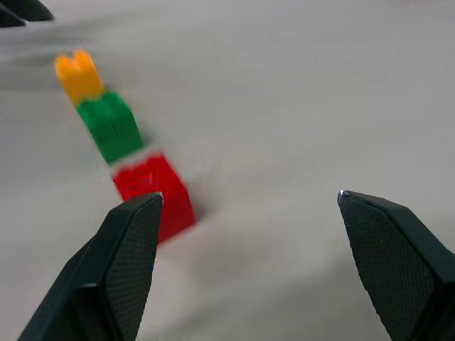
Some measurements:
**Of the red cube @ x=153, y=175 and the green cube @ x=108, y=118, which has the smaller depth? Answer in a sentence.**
The red cube @ x=153, y=175 and the green cube @ x=108, y=118 differ in depth, and the closer of them is the red cube.

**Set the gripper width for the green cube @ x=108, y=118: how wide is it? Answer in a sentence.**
From the image, the width of the green cube @ x=108, y=118 is estimated at 2.8 cm.

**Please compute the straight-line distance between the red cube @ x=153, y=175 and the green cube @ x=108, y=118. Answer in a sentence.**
Measured in 3D, the distance from the red cube @ x=153, y=175 to the green cube @ x=108, y=118 is 6.6 cm.

